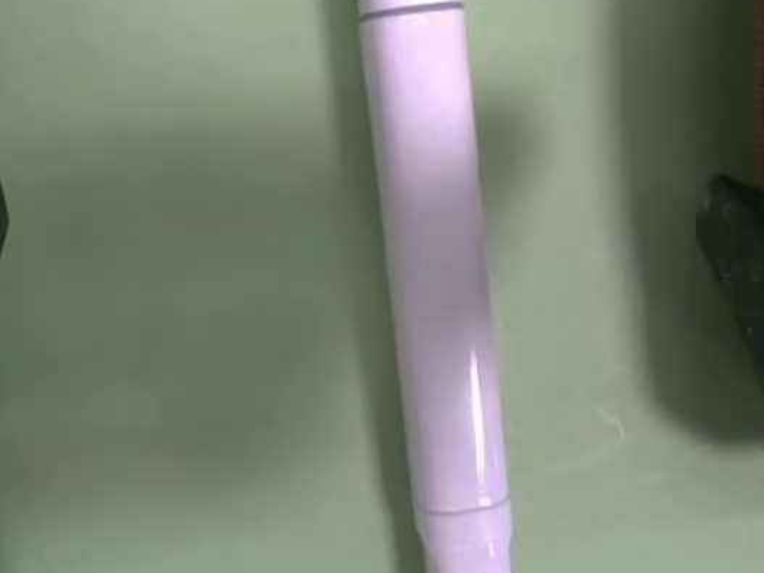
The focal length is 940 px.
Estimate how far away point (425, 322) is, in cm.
15.2
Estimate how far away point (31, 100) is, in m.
0.157
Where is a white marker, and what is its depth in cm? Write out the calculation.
Position in the image: (410, 7)
Endpoints: (386, 236), (482, 226)
Span in the image = √((482 − 386)² + (236 − 226)²) = 97 px
True span ≈ 1.5 cm
Distance = focal length × true span / span in the image = 940 × 1.5 / 97 = 14.5 cm
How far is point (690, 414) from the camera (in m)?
0.169
